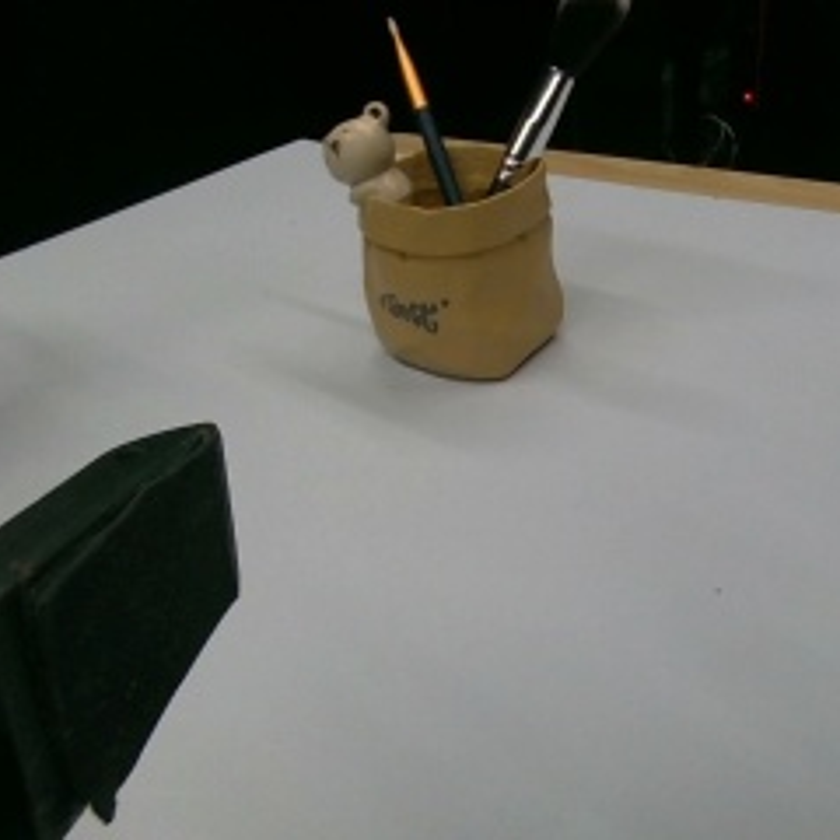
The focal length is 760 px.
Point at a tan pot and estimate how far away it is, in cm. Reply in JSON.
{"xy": [460, 271], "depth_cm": 28.6}
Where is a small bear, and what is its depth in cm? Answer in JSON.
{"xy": [358, 145], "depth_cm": 28.1}
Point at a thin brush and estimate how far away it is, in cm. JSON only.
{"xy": [579, 43], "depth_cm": 28.0}
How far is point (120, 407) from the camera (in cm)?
33.6
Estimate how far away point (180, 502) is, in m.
0.075
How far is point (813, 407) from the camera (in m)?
0.278
